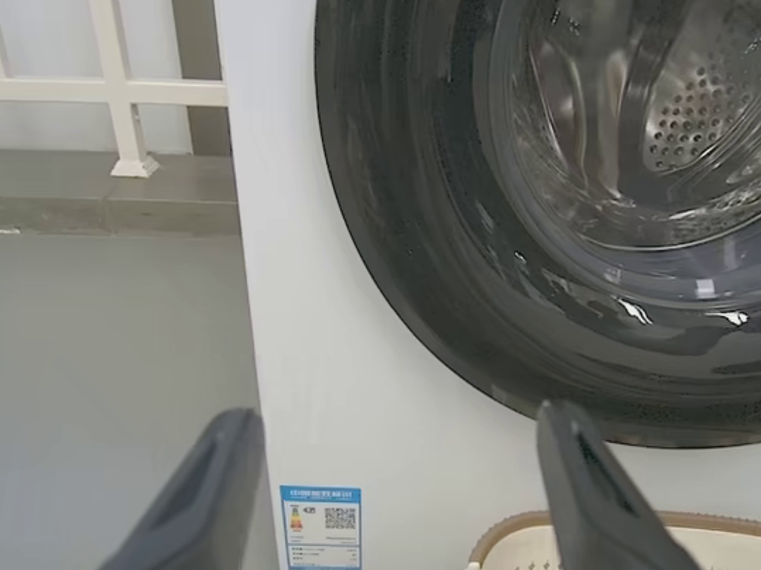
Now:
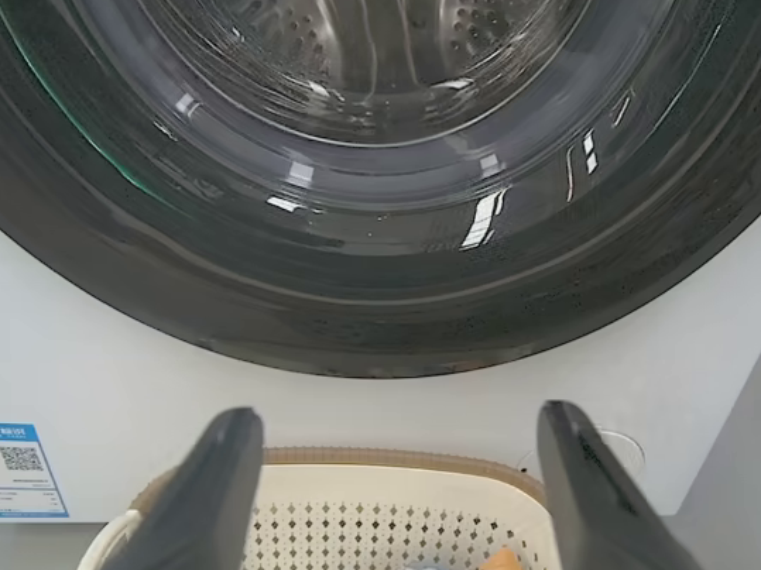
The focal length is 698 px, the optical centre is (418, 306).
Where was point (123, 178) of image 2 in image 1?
[511, 287]
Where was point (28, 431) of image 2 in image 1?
[355, 494]
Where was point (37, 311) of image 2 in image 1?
[394, 391]
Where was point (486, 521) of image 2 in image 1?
out of view
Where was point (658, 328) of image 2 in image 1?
out of view
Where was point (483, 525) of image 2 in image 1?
out of view
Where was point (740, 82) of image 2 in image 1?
out of view
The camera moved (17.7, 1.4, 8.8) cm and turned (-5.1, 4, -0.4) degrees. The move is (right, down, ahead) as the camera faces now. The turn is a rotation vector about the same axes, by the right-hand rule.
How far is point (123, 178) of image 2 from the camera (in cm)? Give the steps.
In image 1: (511, 287)
Lens distortion: small
Corrected for the turn = (511, 287) rotated by (5.1, -4, 0.4) degrees = (463, 225)
Parallax in x = 463 - 123 = 340 px
Pixels from centre = 463 - 418 = 45 px
Depth = (focal length × move right - pixels from centre × move ahead) / parallax = (698 × 17.7 - 45 × 8.8) / 340 = (12354.6 - 396) / 340 = 11958.6 / 340 = 35.2 cm
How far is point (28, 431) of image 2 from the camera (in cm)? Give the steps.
In image 1: (355, 494)
Lens distortion: small
Corrected for the turn = (355, 494) rotated by (5.1, -4, 0.4) degrees = (306, 429)
Parallax in x = 306 - 28 = 278 px
Pixels from centre = 306 - 418 = -112 px
Depth = (focal length × move right - pixels from centre × move ahead) / parallax = (698 × 17.7 - (-112) × 8.8) / 278 = (12354.6 - (-985.6)) / 278 = 13340.2 / 278 = 48.0 cm
